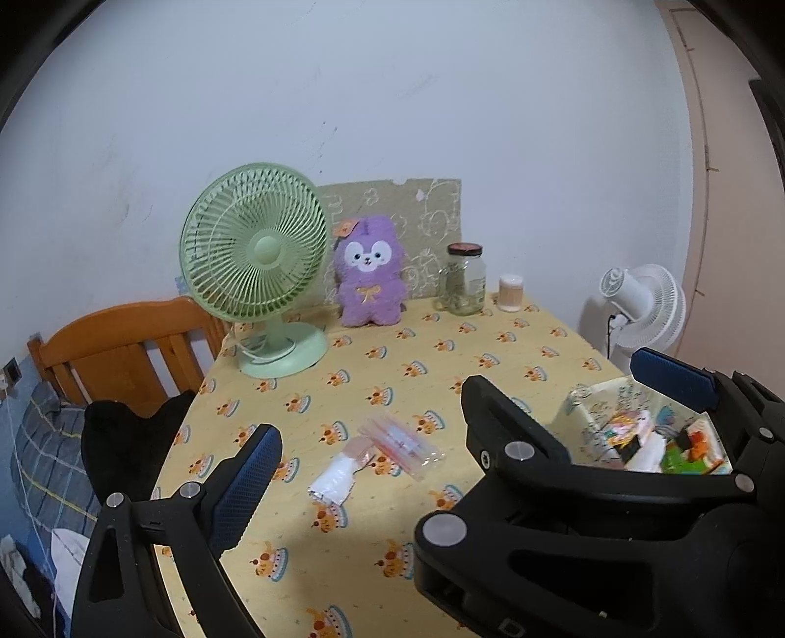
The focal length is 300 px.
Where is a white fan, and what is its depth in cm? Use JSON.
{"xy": [647, 295], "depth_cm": 61.4}
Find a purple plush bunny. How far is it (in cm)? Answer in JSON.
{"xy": [369, 257], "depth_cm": 56.6}
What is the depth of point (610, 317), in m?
0.68
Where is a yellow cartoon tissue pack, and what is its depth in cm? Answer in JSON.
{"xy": [631, 426], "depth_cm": 21.5}
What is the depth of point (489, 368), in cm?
45.5
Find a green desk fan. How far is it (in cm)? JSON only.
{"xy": [254, 233], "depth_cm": 32.8}
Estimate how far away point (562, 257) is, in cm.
73.1
